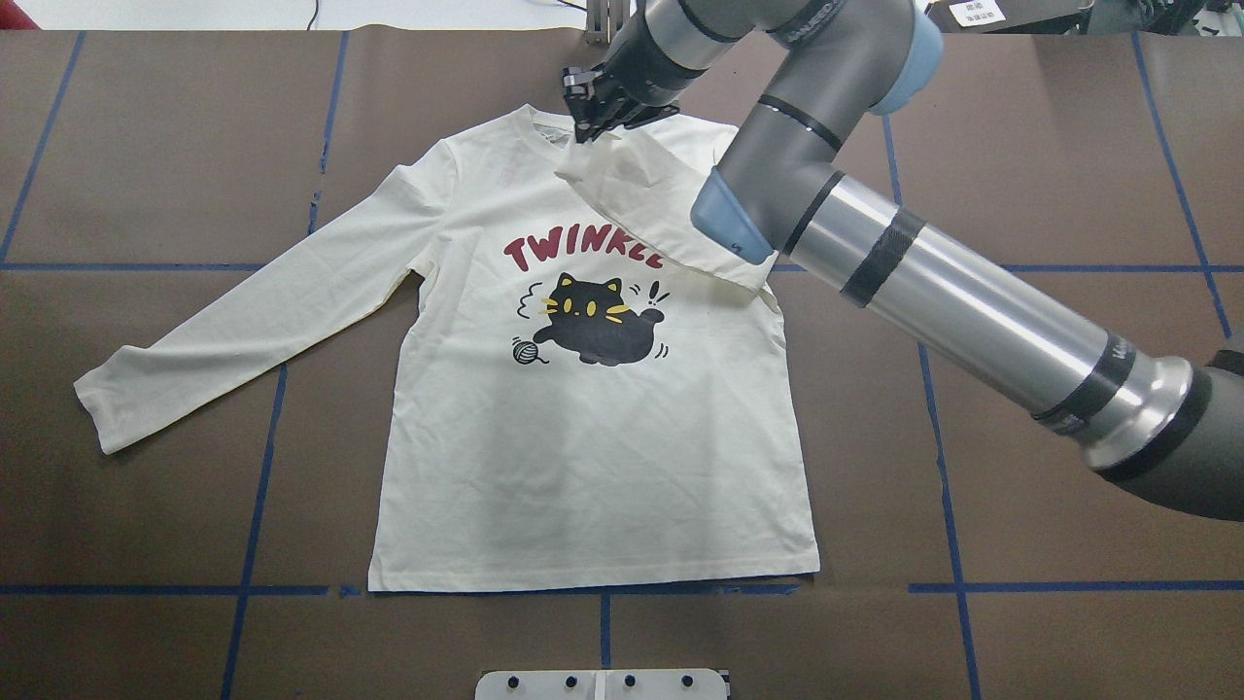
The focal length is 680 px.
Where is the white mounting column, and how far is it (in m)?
(659, 683), 0.709 m
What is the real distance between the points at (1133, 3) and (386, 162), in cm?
125.0
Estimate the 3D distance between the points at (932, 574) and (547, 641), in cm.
43.5
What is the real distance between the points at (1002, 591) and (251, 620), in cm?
83.1
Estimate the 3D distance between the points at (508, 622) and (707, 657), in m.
0.218
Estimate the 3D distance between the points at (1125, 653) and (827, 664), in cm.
32.6
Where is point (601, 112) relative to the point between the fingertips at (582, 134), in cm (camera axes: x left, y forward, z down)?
-2.2, -6.9, 0.1
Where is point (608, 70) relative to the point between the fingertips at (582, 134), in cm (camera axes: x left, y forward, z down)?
-3.1, -12.6, -1.5
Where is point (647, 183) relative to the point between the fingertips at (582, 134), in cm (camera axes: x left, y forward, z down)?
-7.2, 12.0, 2.2
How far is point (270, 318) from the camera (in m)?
0.865
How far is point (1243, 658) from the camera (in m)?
0.739
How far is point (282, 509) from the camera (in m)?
0.785
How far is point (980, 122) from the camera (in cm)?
98.3
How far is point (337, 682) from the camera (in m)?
0.719
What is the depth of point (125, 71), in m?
1.009
